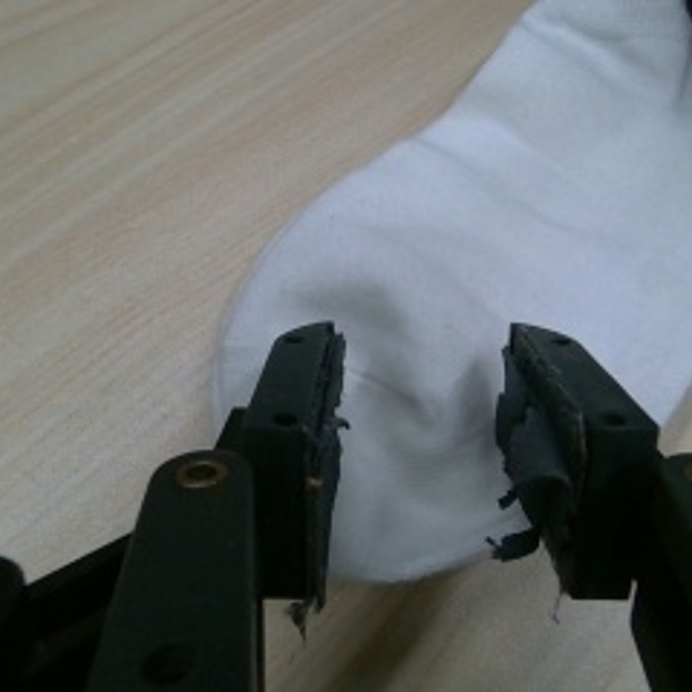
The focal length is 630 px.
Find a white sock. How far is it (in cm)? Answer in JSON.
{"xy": [583, 209], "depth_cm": 15.1}
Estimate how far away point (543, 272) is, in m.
0.135
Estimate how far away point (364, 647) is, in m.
0.104
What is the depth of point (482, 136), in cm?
15.9
